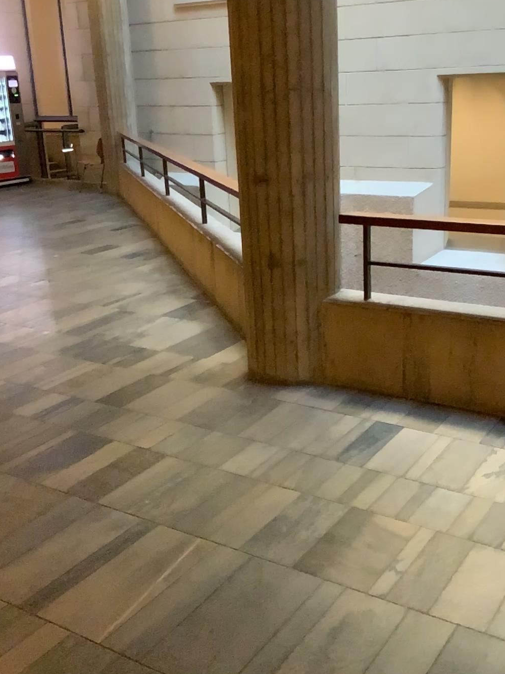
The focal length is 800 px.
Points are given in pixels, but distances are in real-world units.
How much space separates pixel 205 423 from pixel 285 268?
89 cm

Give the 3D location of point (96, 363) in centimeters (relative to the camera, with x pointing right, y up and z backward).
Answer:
(-92, -15, -481)

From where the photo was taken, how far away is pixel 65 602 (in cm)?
265

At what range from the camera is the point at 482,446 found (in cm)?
355

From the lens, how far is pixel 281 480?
11.0 ft

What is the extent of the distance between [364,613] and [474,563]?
46 cm

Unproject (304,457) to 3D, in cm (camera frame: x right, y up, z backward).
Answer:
(23, -53, -354)

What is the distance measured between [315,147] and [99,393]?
1.73 meters

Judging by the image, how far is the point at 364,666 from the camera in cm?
228

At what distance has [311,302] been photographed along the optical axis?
4.20 metres

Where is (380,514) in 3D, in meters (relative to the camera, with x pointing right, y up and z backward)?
(0.48, -0.67, -3.05)

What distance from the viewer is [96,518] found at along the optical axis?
3138 mm

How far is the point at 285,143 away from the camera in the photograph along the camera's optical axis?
3934 millimetres

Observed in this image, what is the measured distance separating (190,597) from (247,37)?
259 cm

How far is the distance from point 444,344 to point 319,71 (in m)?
1.47

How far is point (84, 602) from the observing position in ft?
8.66

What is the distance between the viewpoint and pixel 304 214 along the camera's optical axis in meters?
4.04
